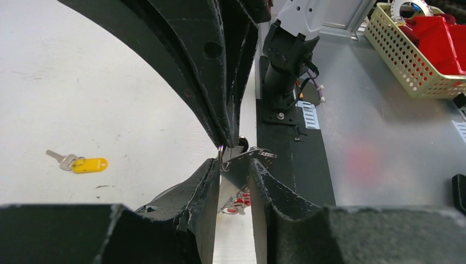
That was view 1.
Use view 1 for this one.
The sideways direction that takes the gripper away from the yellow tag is right.
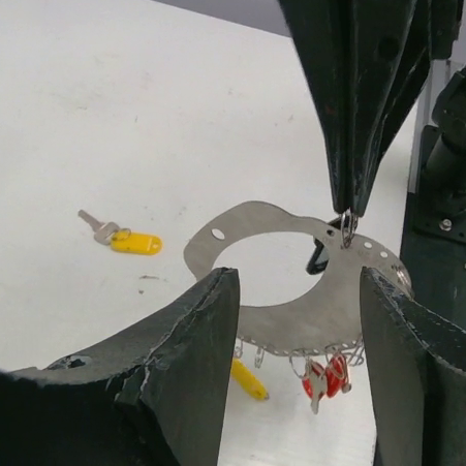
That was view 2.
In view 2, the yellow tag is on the left.
